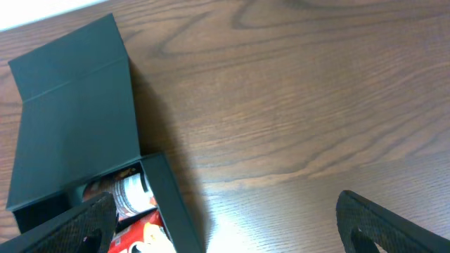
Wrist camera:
Relative to my fingers, the box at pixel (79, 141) is on my left.
The fingertips would draw level with the box after a forward move of 21cm.
